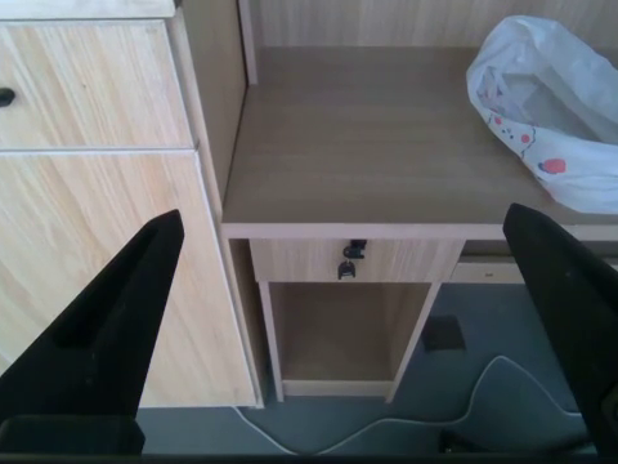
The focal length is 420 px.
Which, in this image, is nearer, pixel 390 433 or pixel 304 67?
pixel 304 67

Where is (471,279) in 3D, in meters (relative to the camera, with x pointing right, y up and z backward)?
(0.250, -0.074, -0.644)

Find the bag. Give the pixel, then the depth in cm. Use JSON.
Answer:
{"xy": [573, 116], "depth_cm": 65.4}

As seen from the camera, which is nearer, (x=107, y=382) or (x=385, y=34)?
(x=107, y=382)

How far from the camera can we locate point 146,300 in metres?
0.10

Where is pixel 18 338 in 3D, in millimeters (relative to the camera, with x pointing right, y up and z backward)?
(-521, -191, -733)

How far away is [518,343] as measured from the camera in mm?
1172

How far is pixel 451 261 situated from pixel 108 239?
18.79 inches

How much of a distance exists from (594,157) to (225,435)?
964 millimetres

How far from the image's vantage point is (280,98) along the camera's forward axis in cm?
71.6

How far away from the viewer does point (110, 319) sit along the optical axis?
0.292 feet

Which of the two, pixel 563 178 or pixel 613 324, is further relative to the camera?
pixel 563 178

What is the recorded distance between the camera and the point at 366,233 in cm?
54.2

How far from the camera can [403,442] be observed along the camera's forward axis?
102.0 centimetres

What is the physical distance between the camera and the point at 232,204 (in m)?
0.56

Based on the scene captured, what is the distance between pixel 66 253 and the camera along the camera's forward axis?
56.5 centimetres

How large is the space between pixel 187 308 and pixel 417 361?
71.9 cm

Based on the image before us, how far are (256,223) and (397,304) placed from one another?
0.52 metres
